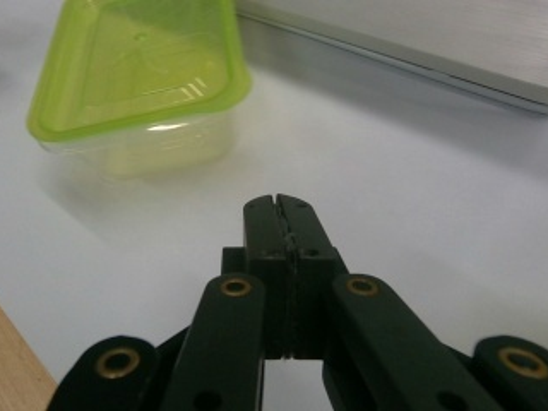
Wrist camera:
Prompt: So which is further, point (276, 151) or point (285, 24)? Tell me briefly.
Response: Point (285, 24) is further.

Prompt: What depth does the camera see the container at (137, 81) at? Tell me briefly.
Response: It's roughly 259 millimetres from the lens.

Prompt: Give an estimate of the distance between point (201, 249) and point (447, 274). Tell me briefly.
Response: Just about 112 millimetres.

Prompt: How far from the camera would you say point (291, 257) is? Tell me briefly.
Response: Estimated at 82 millimetres.

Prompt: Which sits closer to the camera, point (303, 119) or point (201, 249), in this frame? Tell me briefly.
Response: Point (201, 249) sits closer.

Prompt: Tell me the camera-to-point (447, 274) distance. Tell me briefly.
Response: It's roughly 164 millimetres from the lens.

